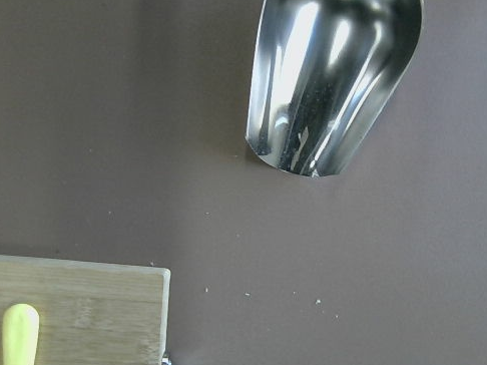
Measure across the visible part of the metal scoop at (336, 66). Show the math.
Actual size ≈ 9.4 cm
Opposite edges: (255, 55), (400, 76)
Size in pixels = √((400 - 255)² + (76 - 55)²) = 147 px
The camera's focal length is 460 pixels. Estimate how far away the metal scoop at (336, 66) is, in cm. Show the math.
Depth = focal length · actual size / size in pixels = 460 · 9.4 / 147 = 29.4 cm
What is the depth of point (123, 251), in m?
0.324
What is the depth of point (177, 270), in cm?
32.8
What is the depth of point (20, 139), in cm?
31.3
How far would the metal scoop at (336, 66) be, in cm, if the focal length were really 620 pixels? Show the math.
Depth = focal length · actual size / size in pixels = 620 · 9.4 / 147 = 39.6 cm
